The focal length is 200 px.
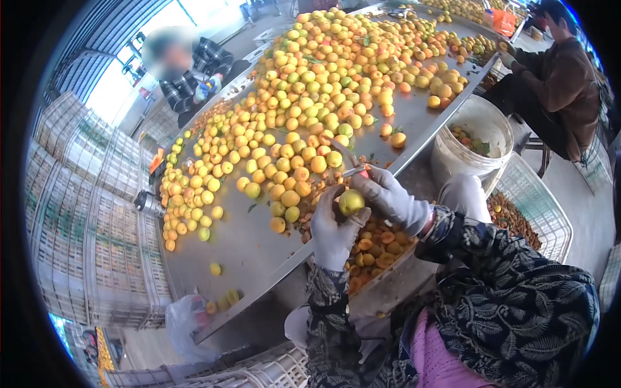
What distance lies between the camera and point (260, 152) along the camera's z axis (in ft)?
1.997

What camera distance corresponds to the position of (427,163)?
901 mm

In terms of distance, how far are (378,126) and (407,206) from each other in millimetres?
383

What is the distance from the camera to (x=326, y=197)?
12.46 inches

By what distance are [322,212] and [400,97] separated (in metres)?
0.564

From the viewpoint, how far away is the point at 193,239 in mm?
613

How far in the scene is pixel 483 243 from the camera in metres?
0.252

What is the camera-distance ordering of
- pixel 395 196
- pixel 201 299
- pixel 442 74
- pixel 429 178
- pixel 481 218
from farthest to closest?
1. pixel 429 178
2. pixel 442 74
3. pixel 201 299
4. pixel 481 218
5. pixel 395 196

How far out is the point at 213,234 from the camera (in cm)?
59.2

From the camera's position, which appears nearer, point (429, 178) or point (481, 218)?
point (481, 218)

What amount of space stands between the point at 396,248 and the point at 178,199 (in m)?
0.814

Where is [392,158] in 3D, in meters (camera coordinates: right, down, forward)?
(0.183, -0.105, 0.528)

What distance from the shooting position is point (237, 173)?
2.252 feet

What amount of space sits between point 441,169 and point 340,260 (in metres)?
0.630

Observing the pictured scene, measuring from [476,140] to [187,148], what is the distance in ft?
4.852

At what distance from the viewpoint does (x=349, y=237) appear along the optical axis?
0.954ft

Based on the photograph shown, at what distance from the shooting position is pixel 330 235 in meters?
0.291

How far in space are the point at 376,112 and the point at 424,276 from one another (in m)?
0.678

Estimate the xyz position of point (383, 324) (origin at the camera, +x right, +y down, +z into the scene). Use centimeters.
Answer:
(13.7, 31.3, 39.4)

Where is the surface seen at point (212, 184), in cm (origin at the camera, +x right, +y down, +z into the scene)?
(-40.9, -4.1, 63.1)

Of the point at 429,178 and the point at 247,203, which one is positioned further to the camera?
the point at 429,178

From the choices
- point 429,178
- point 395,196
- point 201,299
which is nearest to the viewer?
point 395,196
